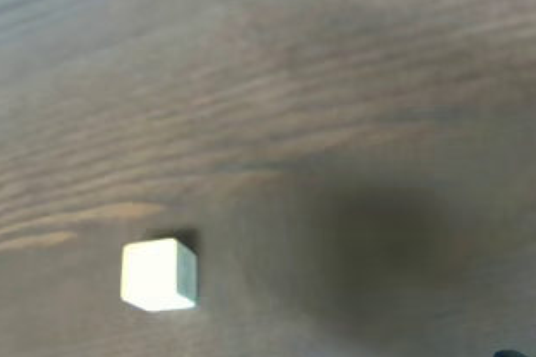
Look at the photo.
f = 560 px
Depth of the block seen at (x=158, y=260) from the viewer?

roughly 0.288 meters

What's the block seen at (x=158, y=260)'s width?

roughly 0.040 meters

